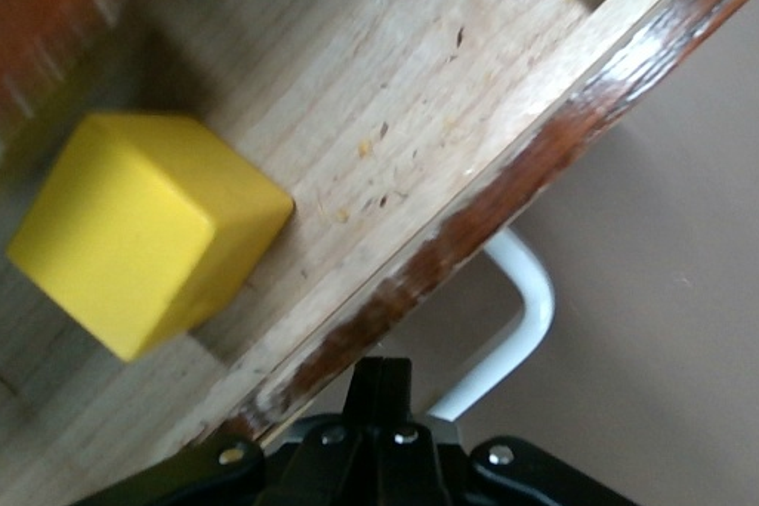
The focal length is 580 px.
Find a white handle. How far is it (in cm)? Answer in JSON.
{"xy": [536, 315], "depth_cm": 22.5}
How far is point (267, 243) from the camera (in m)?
0.175
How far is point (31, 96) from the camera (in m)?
0.112
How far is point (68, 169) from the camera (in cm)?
13.8
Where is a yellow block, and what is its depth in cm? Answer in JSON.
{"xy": [147, 227], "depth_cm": 13.5}
